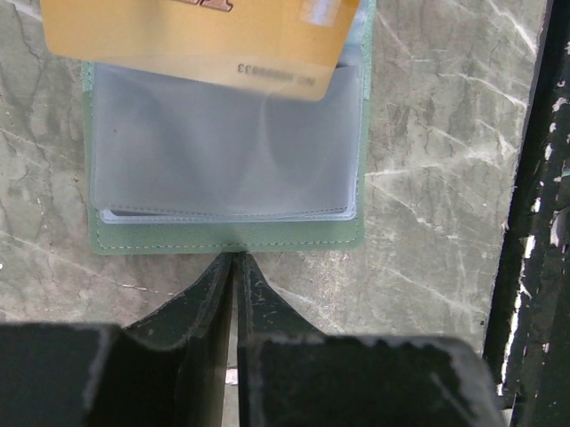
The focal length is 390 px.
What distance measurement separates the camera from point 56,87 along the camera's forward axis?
0.423 ft

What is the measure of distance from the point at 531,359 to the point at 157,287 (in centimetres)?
17.4

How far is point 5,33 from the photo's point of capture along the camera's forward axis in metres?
0.123

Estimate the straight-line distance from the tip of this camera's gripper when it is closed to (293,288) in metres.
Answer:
0.028

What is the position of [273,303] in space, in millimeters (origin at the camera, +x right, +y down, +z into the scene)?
(-3, 22, 92)

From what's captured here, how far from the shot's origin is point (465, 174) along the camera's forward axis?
166mm

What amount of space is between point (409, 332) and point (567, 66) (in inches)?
5.02

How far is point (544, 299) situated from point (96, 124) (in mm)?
203

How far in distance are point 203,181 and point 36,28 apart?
0.255 feet

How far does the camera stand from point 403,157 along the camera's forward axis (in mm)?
159

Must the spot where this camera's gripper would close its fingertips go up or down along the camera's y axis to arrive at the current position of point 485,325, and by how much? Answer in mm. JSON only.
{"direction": "down", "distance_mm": 32}

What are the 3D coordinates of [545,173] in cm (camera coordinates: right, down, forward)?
(11.0, -1.7, 17.2)

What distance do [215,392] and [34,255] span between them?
9.3cm

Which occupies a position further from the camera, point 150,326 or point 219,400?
point 219,400

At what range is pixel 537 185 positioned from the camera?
174 millimetres

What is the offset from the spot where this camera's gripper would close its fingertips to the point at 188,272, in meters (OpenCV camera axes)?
(-0.019, 0.005, 0.001)

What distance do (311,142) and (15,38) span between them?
0.359ft

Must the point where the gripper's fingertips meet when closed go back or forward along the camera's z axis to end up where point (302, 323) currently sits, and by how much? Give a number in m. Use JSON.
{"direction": "back", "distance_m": 0.065}

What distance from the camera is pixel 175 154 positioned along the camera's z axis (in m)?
0.133

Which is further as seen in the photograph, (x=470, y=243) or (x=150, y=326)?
(x=470, y=243)

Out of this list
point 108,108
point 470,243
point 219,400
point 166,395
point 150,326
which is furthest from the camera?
point 470,243

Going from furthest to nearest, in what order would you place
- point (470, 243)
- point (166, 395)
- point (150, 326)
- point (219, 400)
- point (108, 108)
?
1. point (470, 243)
2. point (108, 108)
3. point (219, 400)
4. point (150, 326)
5. point (166, 395)

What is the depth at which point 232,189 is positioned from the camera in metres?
0.139

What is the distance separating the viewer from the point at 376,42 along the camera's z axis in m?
0.149

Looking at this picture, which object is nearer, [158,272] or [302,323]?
[302,323]

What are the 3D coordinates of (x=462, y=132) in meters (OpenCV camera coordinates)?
(0.072, -0.033, 0.162)

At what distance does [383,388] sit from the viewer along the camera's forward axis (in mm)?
31
